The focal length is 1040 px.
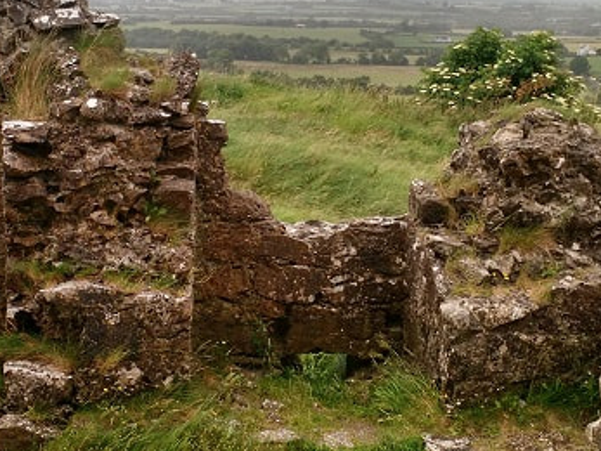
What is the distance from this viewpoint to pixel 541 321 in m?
8.19

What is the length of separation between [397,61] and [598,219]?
3135cm

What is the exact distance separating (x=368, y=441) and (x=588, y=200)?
9.14 ft

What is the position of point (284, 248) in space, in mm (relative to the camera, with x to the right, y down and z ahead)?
(-143, 210, 9466)

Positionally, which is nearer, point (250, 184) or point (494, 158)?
point (494, 158)

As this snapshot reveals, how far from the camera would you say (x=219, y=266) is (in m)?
9.50

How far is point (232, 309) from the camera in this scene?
9.55m

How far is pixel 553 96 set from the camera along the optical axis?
17627 mm

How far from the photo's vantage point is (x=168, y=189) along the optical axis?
827 cm

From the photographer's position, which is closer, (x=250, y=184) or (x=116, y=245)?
(x=116, y=245)

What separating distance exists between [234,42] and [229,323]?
109 feet

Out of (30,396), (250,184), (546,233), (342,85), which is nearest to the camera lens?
(30,396)

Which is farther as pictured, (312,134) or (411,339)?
(312,134)

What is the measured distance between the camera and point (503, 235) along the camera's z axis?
8779mm

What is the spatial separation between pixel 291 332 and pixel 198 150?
74.8 inches

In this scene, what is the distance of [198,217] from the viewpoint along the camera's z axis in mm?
9272

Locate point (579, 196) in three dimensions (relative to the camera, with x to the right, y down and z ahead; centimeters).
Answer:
(235, -24, 879)

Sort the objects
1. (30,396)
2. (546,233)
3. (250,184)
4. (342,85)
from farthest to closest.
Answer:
(342,85)
(250,184)
(546,233)
(30,396)

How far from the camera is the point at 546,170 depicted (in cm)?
879

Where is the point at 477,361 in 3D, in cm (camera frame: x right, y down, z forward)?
(136, 105, 810)

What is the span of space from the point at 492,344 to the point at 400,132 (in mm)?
11341

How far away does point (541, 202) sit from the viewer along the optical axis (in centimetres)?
880

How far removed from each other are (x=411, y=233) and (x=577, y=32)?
4998 centimetres
